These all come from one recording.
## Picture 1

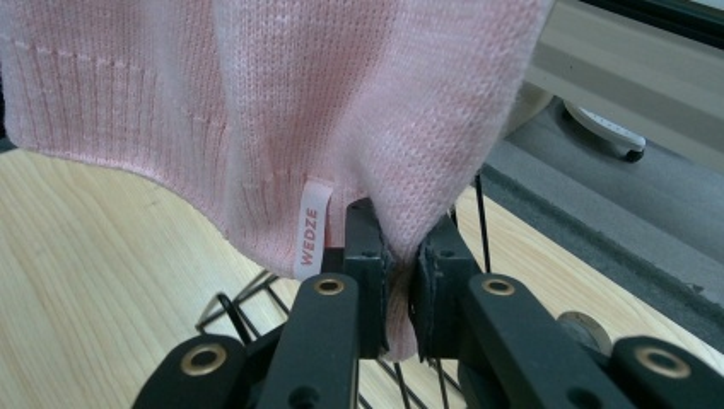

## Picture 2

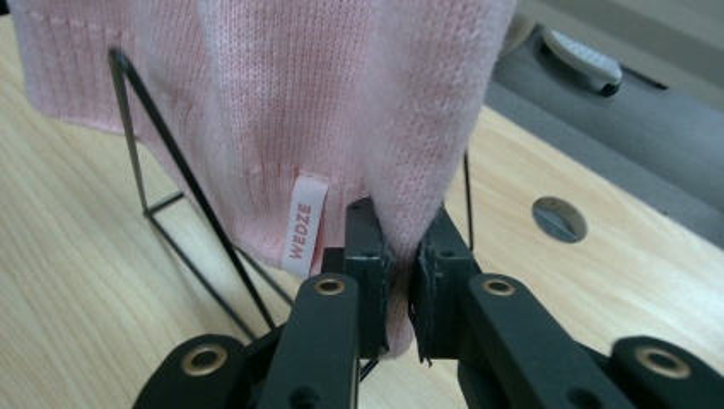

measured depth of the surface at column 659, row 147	138.8 centimetres
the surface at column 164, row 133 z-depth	14.4 centimetres
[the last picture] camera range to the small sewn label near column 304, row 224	13.8 centimetres
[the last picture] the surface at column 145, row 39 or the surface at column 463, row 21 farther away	the surface at column 145, row 39
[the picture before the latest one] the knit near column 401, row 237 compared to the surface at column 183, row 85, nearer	the knit near column 401, row 237
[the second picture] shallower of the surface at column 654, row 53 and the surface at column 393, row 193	the surface at column 393, row 193
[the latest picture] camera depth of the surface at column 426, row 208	8.5 centimetres
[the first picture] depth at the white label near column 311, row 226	13.8 centimetres
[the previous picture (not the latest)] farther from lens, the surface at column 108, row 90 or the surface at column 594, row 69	the surface at column 594, row 69
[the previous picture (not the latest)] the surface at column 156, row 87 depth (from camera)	13.8 centimetres
